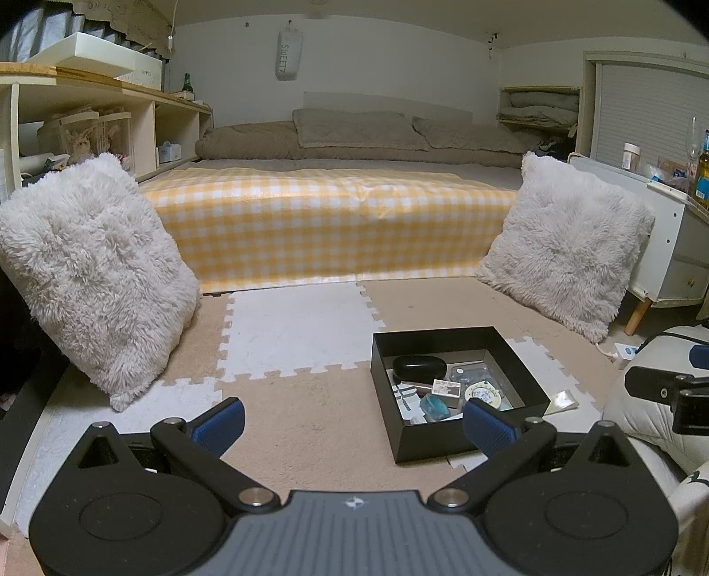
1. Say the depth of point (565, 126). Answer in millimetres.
That's 1368 mm.
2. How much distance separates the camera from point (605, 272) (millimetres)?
It's 548 mm away.
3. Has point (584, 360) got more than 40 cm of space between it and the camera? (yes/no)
Yes
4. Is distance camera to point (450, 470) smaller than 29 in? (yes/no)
Yes
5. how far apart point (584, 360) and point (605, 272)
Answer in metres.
0.200 m
